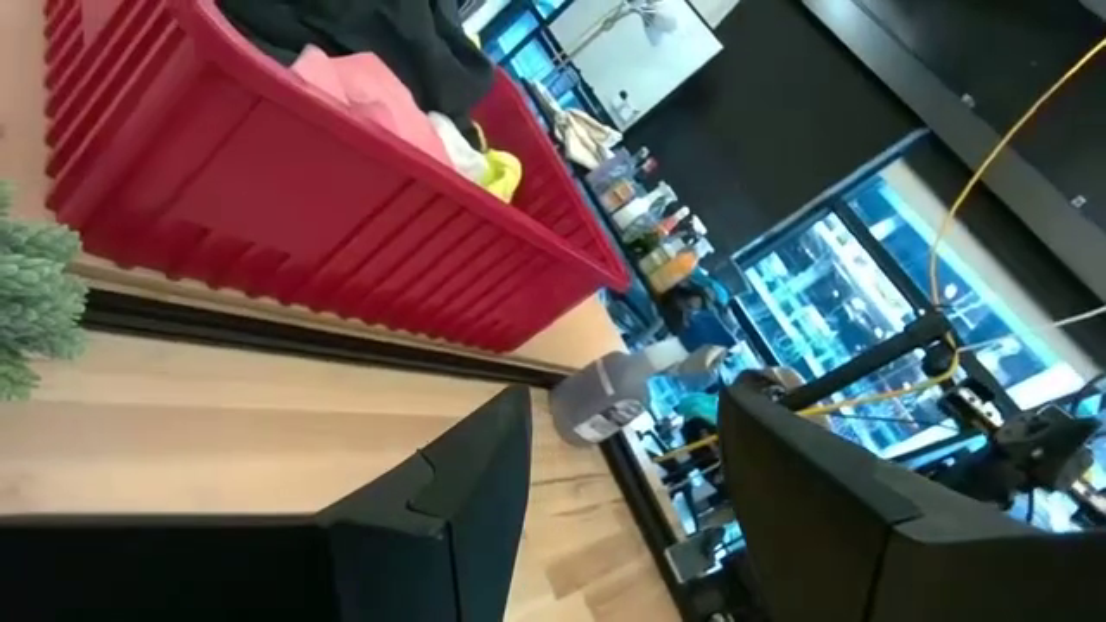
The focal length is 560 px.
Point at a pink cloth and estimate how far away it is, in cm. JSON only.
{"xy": [355, 78], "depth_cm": 54.0}
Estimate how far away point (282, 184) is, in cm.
38.6
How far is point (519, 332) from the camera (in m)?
0.73
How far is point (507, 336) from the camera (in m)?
0.73
